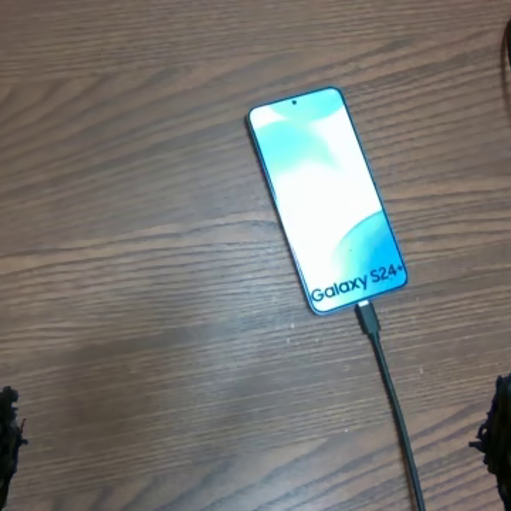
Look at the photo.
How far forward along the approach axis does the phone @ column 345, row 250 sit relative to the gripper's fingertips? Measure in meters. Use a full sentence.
Along where the gripper points, the separation between its tips and the phone @ column 345, row 250 is 0.225 meters.
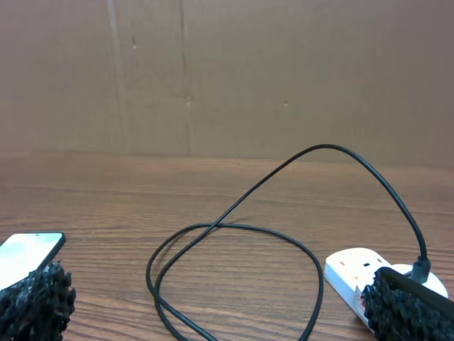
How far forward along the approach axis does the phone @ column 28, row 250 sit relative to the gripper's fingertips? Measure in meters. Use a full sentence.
Along where the gripper points, the separation between its tips and the phone @ column 28, row 250 is 0.228 meters.
